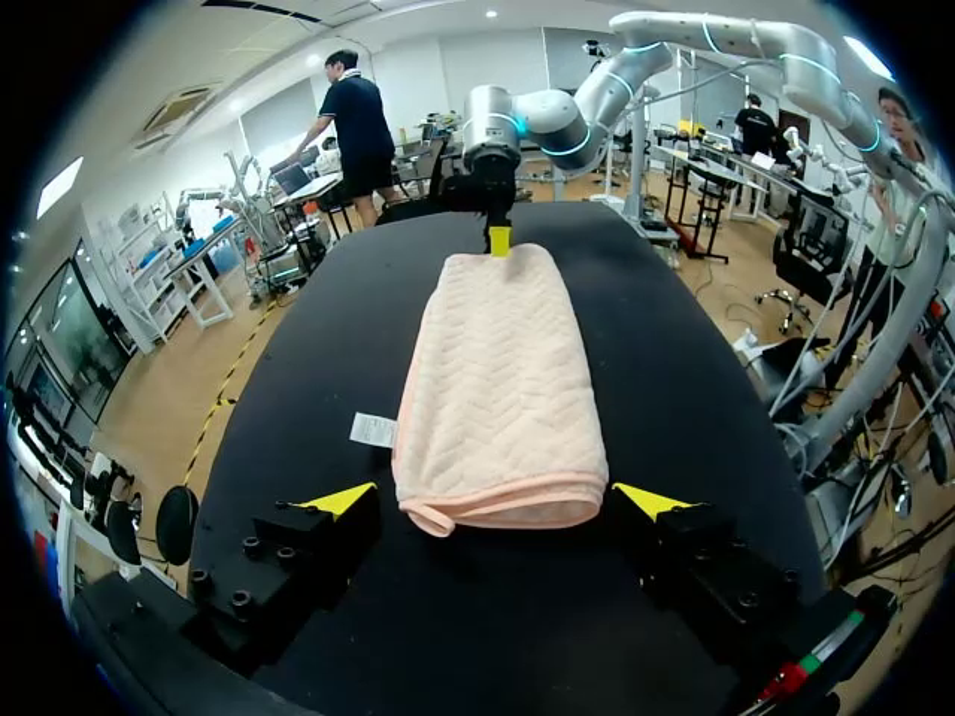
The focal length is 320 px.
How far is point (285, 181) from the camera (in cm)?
149.5
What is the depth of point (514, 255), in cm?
39.9
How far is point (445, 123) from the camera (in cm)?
247.6
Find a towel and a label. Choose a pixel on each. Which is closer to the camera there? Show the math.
Towel: pixel (499, 443), depth ≈ 22.2 cm
Label: pixel (376, 431), depth ≈ 27.5 cm
Compare the depths: 22.2 < 27.5
Closer to the camera: towel
